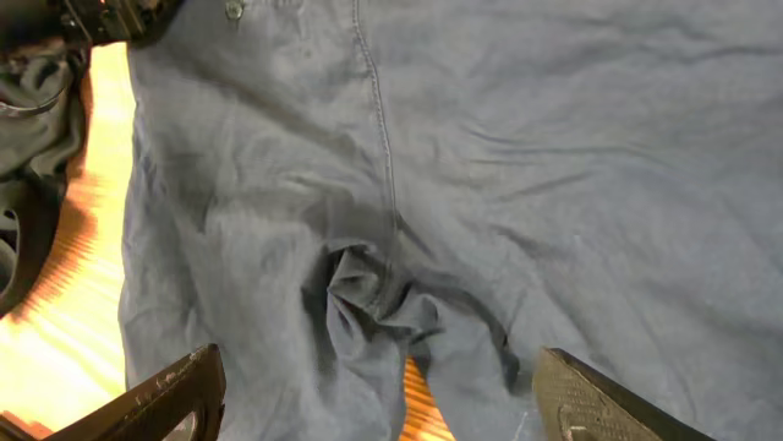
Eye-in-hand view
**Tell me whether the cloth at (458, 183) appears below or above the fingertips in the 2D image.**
In the 2D image, the cloth at (458, 183) is above the fingertips.

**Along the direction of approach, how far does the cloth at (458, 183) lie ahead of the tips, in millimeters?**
That'd be 168 millimeters.

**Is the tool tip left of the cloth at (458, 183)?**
Yep.

